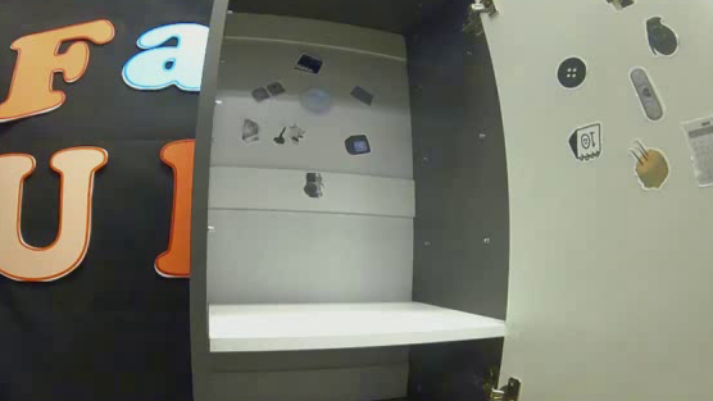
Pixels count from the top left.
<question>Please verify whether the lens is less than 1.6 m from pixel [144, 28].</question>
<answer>yes</answer>
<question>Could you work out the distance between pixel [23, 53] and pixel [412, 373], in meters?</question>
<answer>Around 1.201 m, point to point.</answer>
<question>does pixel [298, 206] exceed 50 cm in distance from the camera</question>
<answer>yes</answer>
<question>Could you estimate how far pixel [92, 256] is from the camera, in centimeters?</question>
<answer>Roughly 69.9 cm.</answer>
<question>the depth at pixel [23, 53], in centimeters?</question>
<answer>The depth is 71.2 cm.</answer>
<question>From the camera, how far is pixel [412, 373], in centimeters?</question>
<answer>Looks like 66.5 cm.</answer>
